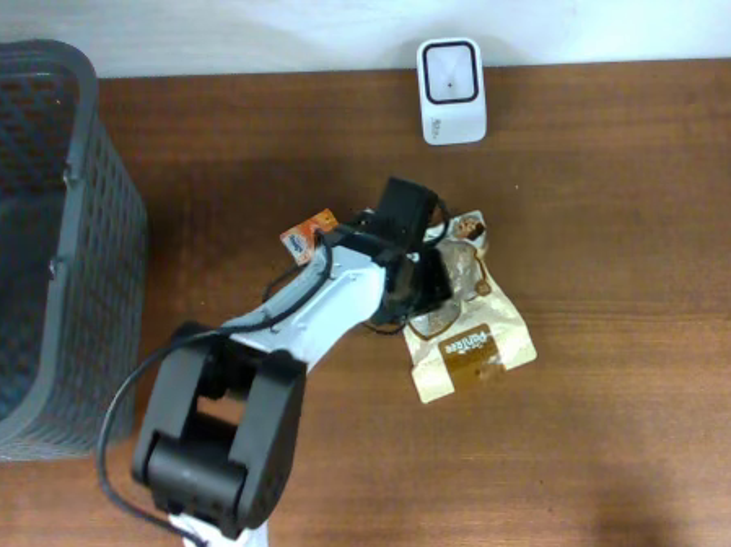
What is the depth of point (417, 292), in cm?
81.7
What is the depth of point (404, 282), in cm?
71.5
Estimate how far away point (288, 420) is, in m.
0.497
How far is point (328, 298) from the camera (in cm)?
58.3
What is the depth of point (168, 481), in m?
0.496
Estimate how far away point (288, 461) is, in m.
0.528
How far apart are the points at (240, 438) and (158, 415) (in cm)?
5.9
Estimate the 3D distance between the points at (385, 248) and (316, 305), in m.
0.122
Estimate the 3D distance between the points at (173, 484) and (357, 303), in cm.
20.7
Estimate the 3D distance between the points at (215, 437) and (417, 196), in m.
0.328
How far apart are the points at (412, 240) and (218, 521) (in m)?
0.352
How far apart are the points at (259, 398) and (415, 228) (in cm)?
31.9
